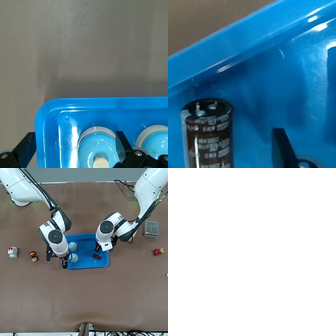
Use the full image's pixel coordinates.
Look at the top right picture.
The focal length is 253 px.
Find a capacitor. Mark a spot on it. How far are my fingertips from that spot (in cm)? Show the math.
Where the fingertips would meet: at (216, 147), depth ~ 16.4 cm
Capacitor: at (209, 143), depth ~ 13.5 cm
Ahead = object depth - fingertip depth = 13.5 - 16.4 = -2.9 cm
Right of the fingertips ~ -0.2 cm
Down from the fingertips ~ -1.3 cm
Straight-line distance = sqrt(ahead**2 + right**2 + down**2) = sqrt((-2.9)**2 + (-0.2)**2 + (-1.3)**2) = 3.2 cm
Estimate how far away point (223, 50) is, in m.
0.119
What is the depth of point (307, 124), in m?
0.156
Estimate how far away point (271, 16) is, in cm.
11.2
